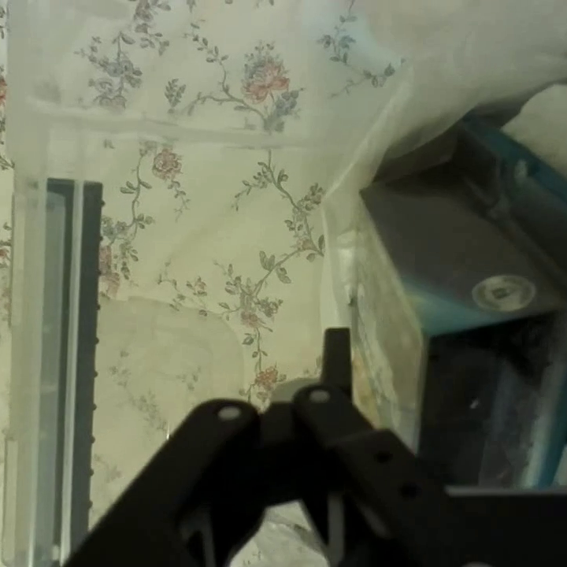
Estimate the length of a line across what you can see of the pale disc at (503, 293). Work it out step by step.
True size ≈ 1.5 cm
Endpoints: (471, 293), (536, 293)
Size in pixels = 536 - 471 = 65 px
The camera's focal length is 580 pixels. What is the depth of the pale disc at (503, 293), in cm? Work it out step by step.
Depth = focal length * true size / size in pixels = 580 * 1.5 / 65 = 13.4 cm
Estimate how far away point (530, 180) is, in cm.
15.2
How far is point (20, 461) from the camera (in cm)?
17.3
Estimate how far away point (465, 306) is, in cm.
13.7
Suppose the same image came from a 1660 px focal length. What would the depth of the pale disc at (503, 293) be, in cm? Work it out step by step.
Depth = focal length * true size / size in pixels = 1660 * 1.5 / 65 = 38.3 cm
